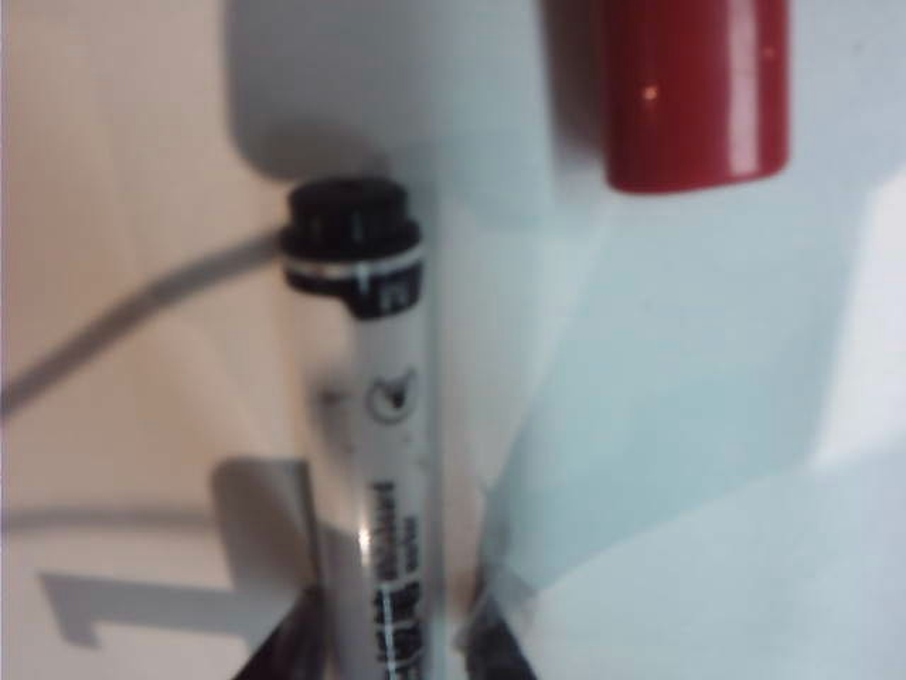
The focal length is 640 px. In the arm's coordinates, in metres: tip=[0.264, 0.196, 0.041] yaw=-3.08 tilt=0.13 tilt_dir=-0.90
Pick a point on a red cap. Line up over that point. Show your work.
Red cap: at (692, 94)
Where the gripper would land: (401, 588)
Error right in the image ≈ 0.028 m
Error up in the image ≈ 0.070 m
Image right, in the arm's axes = (cos(yaw), sin(yaw)) = (cos(-3.08), sin(-3.08)) = (-0.998, -0.062)
Image up, in the arm's axes = (-sin(yaw), cos(yaw)) = (0.062, -0.998)
Move = error right × image right + error up × image up = 0.028 × (-0.998, -0.062) + 0.070 × (0.062, -0.998) = (-0.024, -0.072) m
Goal = tip + move = (0.264, 0.196) + (-0.024, -0.072) = (0.240, 0.124) m
Distance to move = √((-0.024)² + (-0.072)²) = 0.076 m
Lined up to begin with (within 0.02 m)? 0.076 ≥ 0.02, so no
